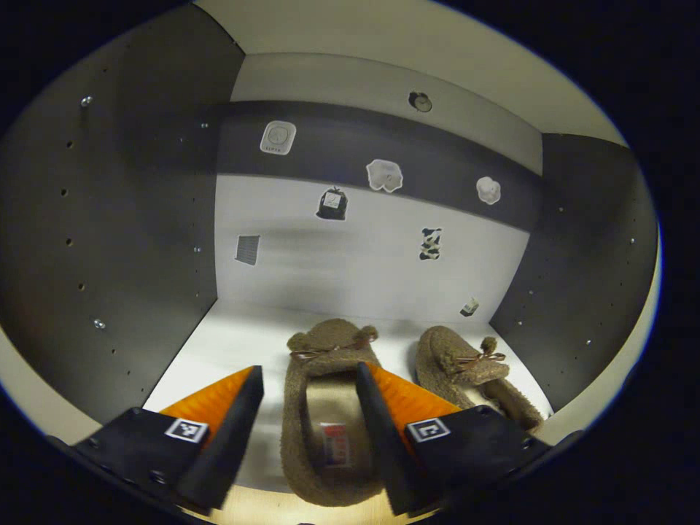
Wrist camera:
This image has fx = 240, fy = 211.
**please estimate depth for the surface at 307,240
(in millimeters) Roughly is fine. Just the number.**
298

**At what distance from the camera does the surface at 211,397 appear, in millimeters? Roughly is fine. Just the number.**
83

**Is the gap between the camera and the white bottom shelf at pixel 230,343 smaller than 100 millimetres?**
nope

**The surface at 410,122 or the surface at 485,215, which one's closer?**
surface at 410,122

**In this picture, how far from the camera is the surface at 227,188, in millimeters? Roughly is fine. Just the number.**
252

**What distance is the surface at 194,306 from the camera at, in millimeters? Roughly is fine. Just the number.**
242

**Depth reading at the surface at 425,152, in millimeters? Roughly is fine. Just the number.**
252

